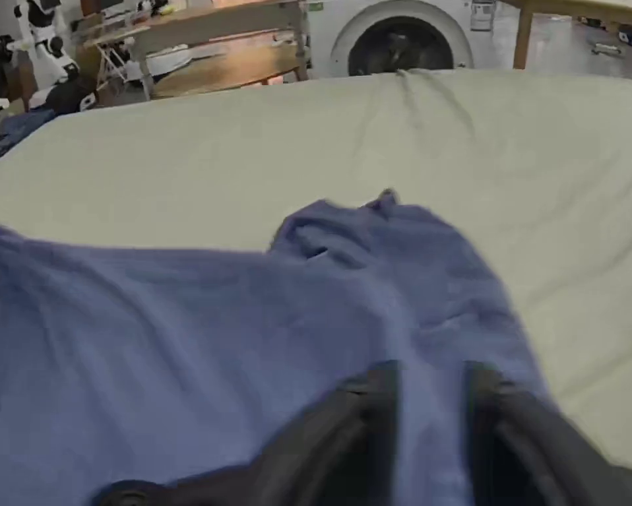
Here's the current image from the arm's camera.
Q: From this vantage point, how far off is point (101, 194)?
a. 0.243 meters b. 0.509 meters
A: b.
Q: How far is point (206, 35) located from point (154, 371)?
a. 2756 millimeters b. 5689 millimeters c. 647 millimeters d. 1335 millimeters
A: d.
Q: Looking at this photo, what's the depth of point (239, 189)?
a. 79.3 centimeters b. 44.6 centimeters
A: b.
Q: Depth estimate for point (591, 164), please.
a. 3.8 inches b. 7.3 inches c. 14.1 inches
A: c.
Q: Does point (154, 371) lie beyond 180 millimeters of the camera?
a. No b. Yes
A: b.
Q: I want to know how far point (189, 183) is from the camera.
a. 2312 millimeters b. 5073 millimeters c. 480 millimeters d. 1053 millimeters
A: c.
